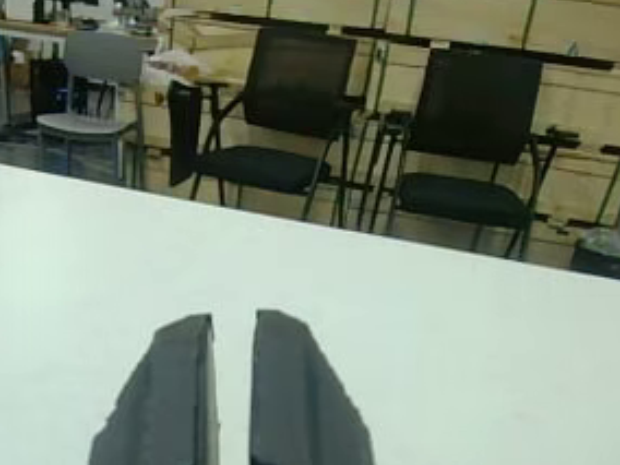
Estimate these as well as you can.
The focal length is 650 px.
| the monitor desk at (18, 27) distance from lens | 3.24 metres |
| camera range to the surface at (367, 184) | 2.73 metres |
| the surface at (332, 153) camera distance | 2.81 metres |
| measured depth of the surface at (529, 245) | 2.75 metres |
| extra camera distance the surface at (607, 236) compared to the surface at (92, 315) | 2.22 metres |
